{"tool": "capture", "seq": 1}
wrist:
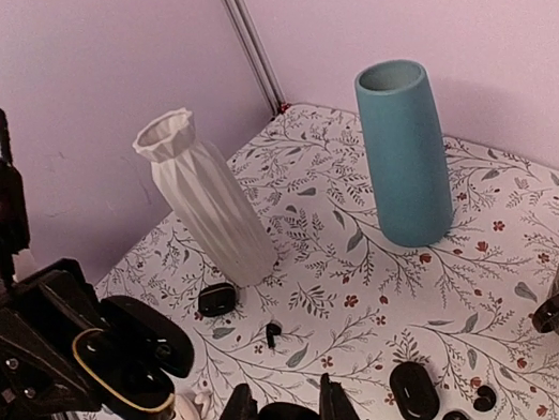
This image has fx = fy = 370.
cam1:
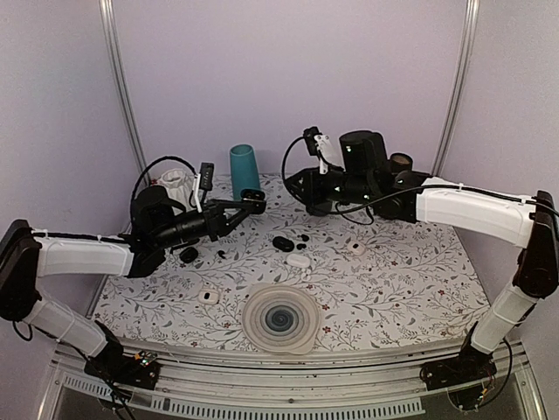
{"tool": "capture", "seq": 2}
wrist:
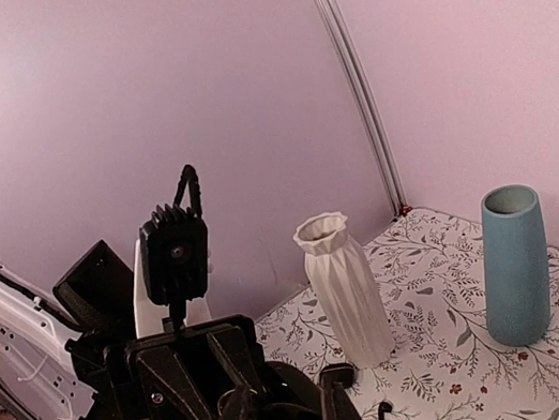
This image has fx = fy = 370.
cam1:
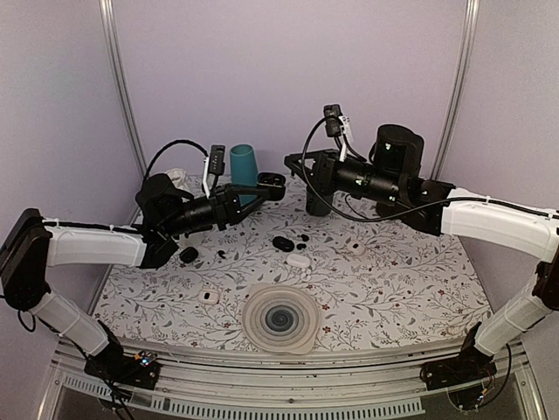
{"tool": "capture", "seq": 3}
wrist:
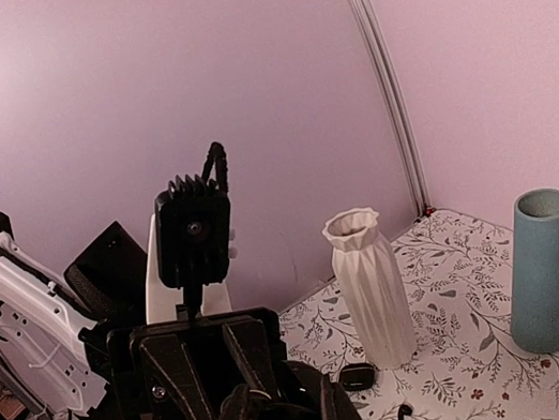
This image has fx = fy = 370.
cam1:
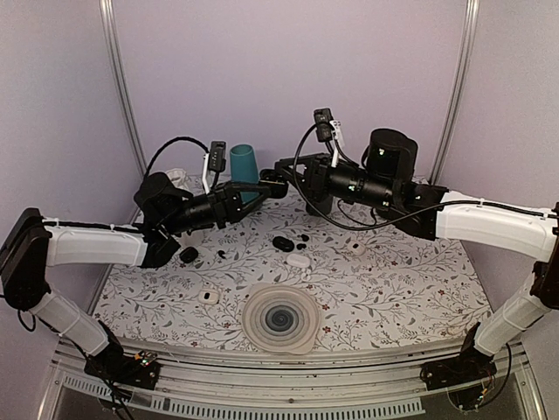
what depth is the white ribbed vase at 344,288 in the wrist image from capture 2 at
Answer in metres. Approximately 0.440m
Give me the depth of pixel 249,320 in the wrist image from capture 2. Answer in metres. Approximately 0.237m
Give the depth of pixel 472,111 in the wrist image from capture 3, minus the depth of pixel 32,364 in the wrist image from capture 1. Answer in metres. 0.456m
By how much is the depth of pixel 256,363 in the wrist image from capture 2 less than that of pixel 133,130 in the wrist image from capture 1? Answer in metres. 0.424m
